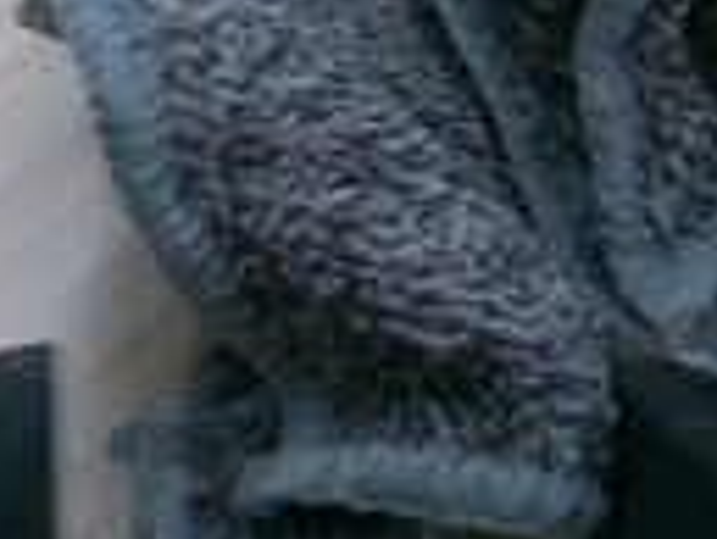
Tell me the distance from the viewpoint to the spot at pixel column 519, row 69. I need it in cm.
11.1 centimeters
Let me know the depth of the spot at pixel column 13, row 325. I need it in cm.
14.0 centimeters
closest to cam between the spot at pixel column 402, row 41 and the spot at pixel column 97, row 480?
the spot at pixel column 402, row 41
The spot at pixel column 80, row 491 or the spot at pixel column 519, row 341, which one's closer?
the spot at pixel column 519, row 341
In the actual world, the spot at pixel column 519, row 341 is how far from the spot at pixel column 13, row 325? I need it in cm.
7.3 centimeters
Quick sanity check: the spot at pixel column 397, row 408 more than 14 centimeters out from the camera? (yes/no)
no
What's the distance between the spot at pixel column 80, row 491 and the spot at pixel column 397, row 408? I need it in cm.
5.0 centimeters
